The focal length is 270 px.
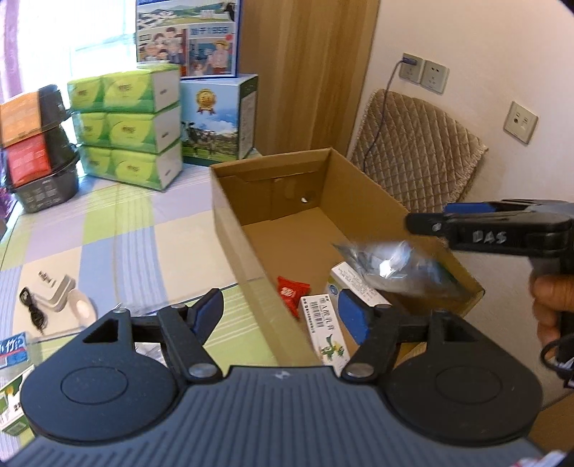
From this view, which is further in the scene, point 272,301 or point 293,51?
point 293,51

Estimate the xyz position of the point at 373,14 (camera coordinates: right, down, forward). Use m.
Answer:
(0.316, -0.726, 0.656)

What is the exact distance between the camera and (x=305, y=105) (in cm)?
78.9

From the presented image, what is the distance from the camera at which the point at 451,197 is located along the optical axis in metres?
0.626

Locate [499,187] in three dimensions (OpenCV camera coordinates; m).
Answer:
(0.604, -0.113, 0.550)

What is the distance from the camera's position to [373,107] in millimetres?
776

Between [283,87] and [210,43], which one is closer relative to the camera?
[210,43]

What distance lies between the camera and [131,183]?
1.679ft

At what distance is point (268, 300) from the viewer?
24.7 cm

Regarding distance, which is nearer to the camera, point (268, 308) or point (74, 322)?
point (268, 308)

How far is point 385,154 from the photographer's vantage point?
797 mm

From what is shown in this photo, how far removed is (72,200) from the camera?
466mm

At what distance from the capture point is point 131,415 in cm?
3.9

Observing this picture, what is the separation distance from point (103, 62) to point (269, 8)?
121.9cm

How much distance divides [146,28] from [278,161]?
0.408 meters

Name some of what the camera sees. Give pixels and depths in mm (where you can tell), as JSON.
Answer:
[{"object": "open cardboard box", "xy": [230, 223]}, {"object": "red sachet", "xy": [291, 292], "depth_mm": 352}, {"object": "clear plastic bag", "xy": [391, 266]}]

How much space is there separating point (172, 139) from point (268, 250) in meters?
0.303

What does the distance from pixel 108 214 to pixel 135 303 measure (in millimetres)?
226
